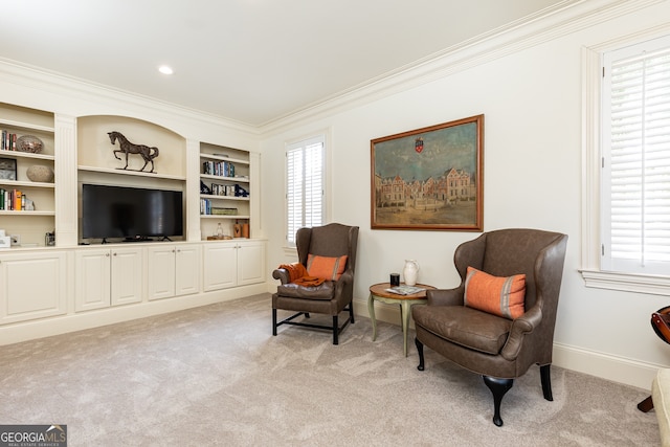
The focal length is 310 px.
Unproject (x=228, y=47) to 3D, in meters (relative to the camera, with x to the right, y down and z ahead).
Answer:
(-0.99, -1.65, 2.88)

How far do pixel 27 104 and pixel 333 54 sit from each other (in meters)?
3.26

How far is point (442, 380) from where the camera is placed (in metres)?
2.27

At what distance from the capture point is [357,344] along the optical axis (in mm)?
2928

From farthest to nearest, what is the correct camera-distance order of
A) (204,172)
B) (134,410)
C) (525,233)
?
1. (204,172)
2. (525,233)
3. (134,410)

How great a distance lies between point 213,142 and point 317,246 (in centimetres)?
247

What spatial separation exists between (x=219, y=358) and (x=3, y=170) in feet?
10.1

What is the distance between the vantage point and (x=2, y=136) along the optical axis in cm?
316

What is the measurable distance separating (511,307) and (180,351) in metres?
2.78

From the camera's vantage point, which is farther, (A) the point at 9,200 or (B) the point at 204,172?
(B) the point at 204,172

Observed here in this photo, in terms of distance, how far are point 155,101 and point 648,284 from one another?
211 inches

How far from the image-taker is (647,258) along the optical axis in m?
2.09

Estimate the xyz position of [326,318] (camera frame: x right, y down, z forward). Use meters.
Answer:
(-0.11, 1.15, 3.73)

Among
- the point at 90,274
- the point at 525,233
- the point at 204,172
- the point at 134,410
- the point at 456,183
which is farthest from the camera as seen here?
the point at 204,172

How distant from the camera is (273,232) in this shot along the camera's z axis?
508 cm

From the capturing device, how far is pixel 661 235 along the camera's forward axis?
6.68ft

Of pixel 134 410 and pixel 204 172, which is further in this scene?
pixel 204 172

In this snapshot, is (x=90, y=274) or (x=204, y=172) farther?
(x=204, y=172)

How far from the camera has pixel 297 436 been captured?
5.55 ft

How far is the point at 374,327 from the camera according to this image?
9.88 feet

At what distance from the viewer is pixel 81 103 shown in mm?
3590

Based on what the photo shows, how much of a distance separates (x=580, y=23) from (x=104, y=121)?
5.14m

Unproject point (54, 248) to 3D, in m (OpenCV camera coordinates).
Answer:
(-2.99, 0.27, 3.29)
